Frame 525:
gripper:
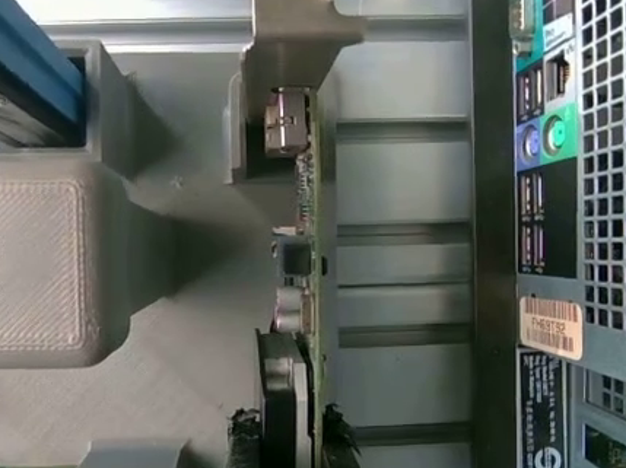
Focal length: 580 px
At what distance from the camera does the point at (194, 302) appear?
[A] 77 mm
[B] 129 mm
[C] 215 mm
C
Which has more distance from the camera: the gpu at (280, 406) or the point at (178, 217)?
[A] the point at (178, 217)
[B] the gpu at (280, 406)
A
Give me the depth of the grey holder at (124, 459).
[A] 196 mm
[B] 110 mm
A
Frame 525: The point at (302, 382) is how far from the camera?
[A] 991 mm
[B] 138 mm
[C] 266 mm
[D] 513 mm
B
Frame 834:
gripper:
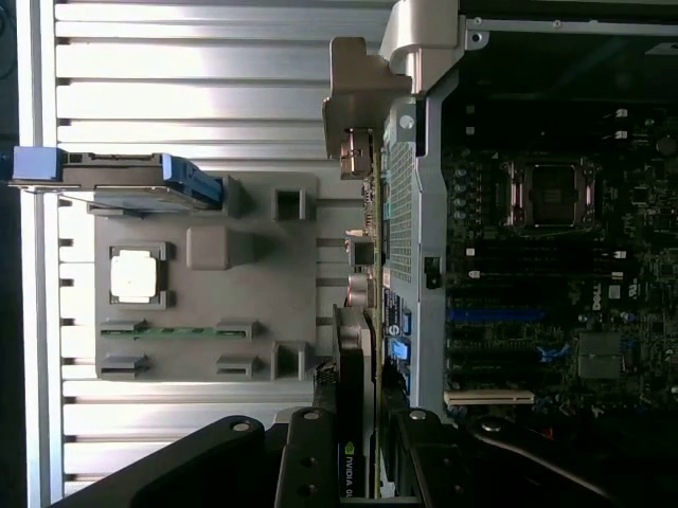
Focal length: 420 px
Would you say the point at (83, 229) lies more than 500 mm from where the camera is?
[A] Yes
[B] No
B
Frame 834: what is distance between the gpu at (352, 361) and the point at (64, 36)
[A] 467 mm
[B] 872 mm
A
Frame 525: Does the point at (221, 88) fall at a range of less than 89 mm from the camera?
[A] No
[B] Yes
A
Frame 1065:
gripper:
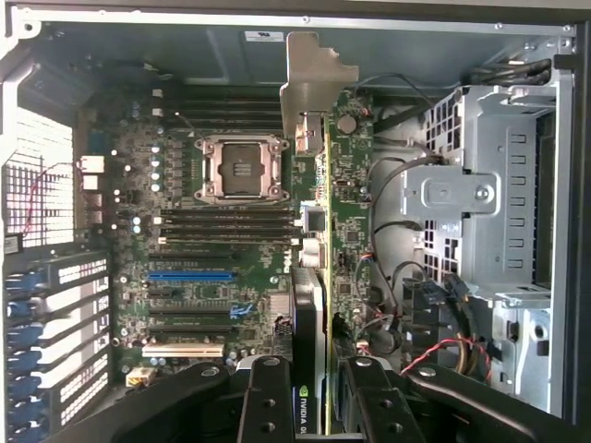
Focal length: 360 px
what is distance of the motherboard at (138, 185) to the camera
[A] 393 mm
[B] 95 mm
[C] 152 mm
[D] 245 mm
A
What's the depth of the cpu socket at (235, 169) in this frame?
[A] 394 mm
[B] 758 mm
A
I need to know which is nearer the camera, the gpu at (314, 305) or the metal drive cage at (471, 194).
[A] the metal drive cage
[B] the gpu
B
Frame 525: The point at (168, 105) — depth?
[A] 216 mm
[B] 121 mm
A
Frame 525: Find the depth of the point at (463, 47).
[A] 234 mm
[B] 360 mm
A
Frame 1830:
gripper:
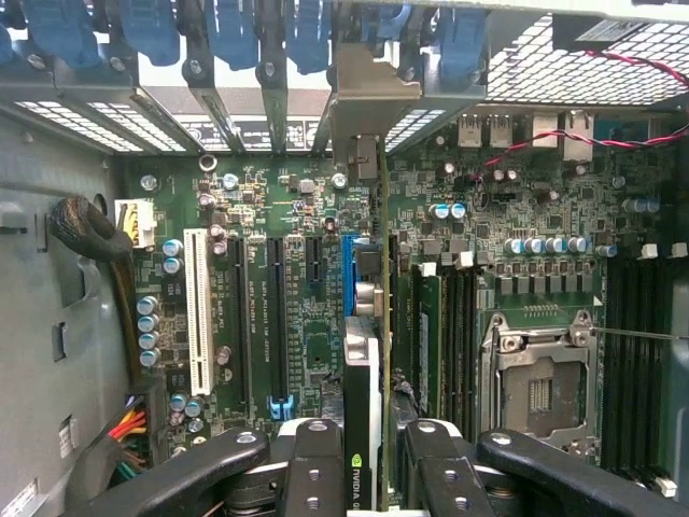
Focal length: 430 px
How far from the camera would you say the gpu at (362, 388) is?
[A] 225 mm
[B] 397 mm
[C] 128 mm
C
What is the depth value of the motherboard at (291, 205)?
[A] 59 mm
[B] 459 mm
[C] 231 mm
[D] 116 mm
C
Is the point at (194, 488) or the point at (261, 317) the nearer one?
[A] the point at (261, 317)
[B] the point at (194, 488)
B
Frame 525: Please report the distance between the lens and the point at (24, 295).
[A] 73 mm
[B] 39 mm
A
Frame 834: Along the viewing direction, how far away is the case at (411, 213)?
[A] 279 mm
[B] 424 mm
A
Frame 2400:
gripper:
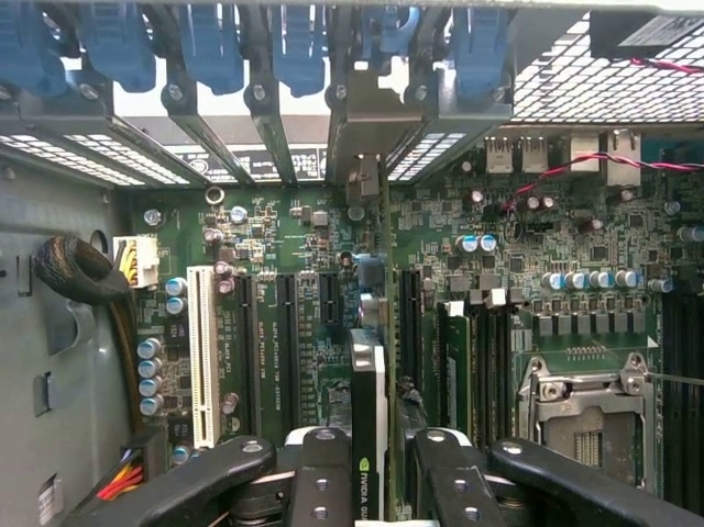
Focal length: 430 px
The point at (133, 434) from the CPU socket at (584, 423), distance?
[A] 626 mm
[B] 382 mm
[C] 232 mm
C
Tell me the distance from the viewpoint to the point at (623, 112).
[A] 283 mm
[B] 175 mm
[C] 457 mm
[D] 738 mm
B
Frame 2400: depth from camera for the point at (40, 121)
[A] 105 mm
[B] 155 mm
A
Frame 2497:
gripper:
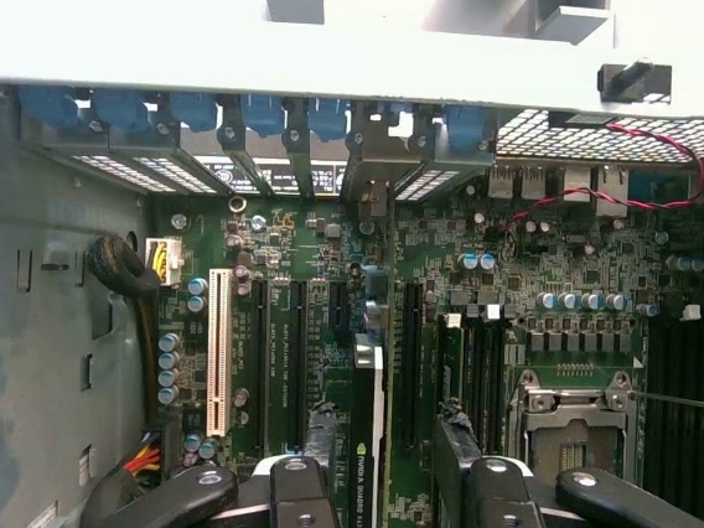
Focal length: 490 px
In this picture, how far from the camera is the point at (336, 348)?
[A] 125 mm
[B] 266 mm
B
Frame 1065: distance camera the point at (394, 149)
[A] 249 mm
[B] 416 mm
B
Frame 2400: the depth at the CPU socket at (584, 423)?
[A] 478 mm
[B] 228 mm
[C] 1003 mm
B
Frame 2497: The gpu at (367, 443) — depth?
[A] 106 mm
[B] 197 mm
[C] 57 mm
B
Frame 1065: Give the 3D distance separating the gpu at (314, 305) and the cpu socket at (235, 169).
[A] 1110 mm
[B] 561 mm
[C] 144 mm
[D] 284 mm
D
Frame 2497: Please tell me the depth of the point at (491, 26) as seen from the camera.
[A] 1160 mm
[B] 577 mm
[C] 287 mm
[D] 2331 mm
C
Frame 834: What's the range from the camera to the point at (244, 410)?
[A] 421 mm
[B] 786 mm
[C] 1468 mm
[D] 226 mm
A
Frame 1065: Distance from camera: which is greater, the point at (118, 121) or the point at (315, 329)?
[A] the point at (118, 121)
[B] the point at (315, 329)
A
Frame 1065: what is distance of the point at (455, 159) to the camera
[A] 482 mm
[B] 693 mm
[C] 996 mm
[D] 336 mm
D
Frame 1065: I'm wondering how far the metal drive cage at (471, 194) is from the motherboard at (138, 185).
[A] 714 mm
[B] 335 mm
B
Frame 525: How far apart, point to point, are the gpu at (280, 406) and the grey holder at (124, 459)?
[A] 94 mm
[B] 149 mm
A
